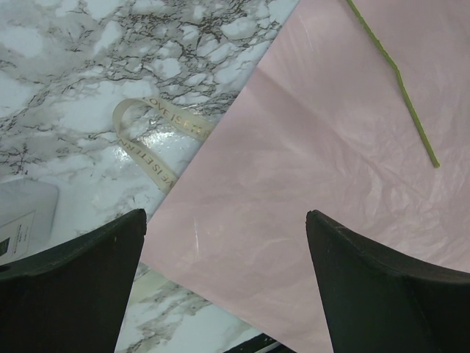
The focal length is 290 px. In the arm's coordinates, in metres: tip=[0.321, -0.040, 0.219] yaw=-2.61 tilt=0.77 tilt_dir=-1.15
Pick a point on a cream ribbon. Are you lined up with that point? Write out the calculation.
Cream ribbon: at (180, 118)
Going straight down, the gripper lands at: (213, 178)
Offset right in the image ≈ -0.038 m
Offset up in the image ≈ 0.070 m
Image right, in the arm's axes = (cos(yaw), sin(yaw)) = (cos(-2.61), sin(-2.61)) = (-0.862, -0.507)
Image up, in the arm's axes = (-sin(yaw), cos(yaw)) = (0.507, -0.862)
Move = offset right · image right + offset up · image up = -0.038 · (-0.862, -0.507) + 0.070 · (0.507, -0.862) = (0.068, -0.041) m
New position = tip + move = (0.321, -0.040) + (0.068, -0.041) = (0.389, -0.081) m
Distance to move = √(0.068² + (-0.041)²) = 0.079 m
Lined up (within 0.02 m)? 0.079 ≥ 0.02, so no
